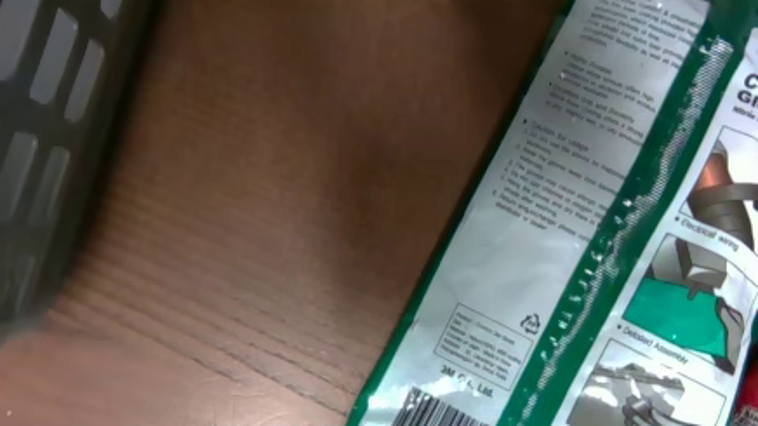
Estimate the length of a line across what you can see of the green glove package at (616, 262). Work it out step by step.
Physical size ≈ 12.7 cm
Edge pixels: (473, 189), (756, 333)
Size in the image = √((756 − 473)² + (333 − 189)²) = 318 px
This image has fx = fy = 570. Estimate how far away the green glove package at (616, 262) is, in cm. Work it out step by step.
Depth = focal length × physical size ÷ size in the image = 570 × 12.7 ÷ 318 = 22.8 cm
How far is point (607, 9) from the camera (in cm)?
22.7
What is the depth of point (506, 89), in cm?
23.6
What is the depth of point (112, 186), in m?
0.23
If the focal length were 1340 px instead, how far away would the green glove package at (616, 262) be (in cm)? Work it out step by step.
Depth = focal length × physical size ÷ size in the image = 1340 × 12.7 ÷ 318 = 53.5 cm
